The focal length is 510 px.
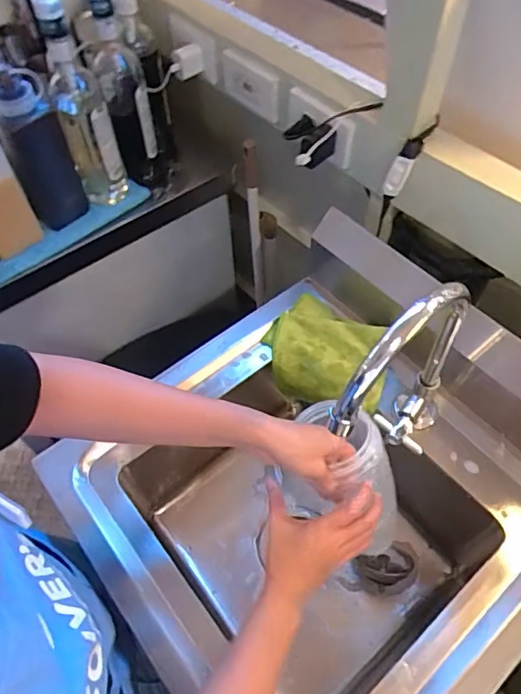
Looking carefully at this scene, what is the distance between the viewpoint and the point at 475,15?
555 mm

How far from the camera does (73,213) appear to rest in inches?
33.23

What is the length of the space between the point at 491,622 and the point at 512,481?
160 millimetres

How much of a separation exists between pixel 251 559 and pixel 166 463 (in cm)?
18.8

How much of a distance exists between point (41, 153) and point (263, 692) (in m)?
0.745

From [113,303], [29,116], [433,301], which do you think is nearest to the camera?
[433,301]

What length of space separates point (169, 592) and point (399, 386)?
0.387 m

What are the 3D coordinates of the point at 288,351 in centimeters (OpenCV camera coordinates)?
(3.9, 0.6, 70.6)

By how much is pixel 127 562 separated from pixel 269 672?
0.209 metres

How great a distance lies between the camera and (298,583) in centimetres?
49.1

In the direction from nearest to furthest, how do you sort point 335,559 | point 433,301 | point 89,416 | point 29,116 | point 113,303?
point 433,301, point 89,416, point 335,559, point 29,116, point 113,303

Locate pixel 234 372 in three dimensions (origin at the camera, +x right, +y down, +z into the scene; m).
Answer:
(-0.036, 0.035, 0.708)

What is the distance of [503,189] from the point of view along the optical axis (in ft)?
1.912

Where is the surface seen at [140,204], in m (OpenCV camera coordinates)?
(-0.208, -0.247, 0.880)

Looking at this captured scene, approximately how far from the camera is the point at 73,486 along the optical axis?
1.922ft

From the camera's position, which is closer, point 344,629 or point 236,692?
point 236,692

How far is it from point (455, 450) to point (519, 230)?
325 mm

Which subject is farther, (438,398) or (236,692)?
(438,398)

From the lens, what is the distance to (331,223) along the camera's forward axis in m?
0.705

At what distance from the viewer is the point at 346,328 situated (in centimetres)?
70.4

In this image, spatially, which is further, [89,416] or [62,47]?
[62,47]

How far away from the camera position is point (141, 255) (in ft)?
3.239

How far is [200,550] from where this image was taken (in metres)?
0.755
